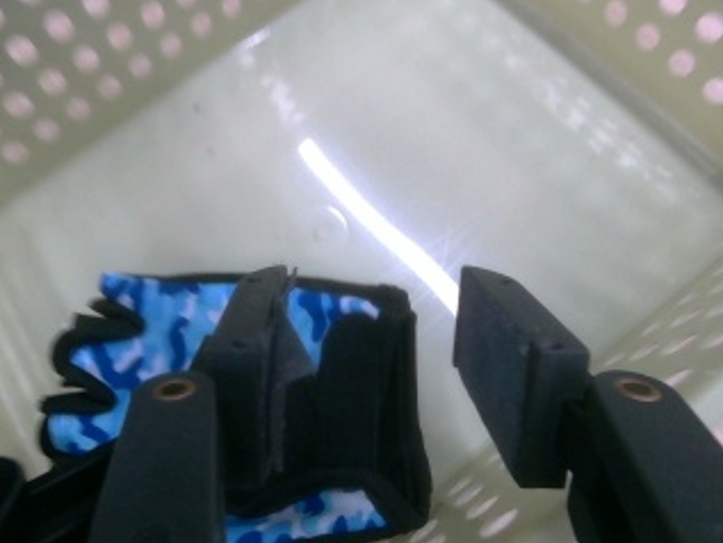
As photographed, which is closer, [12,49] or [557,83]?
[12,49]

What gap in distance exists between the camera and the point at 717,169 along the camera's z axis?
0.189 meters

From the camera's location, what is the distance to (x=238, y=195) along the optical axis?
202 millimetres

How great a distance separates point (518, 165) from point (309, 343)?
0.356 feet

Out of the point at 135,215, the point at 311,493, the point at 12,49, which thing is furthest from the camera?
the point at 135,215

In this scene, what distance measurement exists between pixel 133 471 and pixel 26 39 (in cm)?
17.1

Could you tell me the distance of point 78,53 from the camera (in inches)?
6.83

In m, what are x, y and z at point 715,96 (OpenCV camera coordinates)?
(0.120, -0.059, 0.176)

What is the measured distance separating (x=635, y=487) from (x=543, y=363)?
0.020 meters

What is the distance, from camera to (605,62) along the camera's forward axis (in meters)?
0.201

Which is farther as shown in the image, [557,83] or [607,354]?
[557,83]

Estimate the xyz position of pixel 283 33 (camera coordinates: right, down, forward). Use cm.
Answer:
(-3.5, -10.8, 22.2)

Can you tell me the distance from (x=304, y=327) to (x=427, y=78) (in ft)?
0.400

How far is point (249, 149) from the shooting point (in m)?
0.207

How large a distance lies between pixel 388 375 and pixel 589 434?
0.280ft

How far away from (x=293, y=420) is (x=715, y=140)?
17.7cm

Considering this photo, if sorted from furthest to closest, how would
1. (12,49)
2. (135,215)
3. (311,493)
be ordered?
1. (135,215)
2. (12,49)
3. (311,493)

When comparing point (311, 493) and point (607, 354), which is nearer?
point (311, 493)

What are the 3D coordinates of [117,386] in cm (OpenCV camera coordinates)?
(-8.0, 3.8, 15.6)

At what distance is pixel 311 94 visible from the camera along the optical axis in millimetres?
213

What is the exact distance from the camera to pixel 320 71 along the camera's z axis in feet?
0.709

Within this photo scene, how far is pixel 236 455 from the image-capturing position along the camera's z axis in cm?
7.1

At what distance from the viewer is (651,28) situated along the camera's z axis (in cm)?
17.8
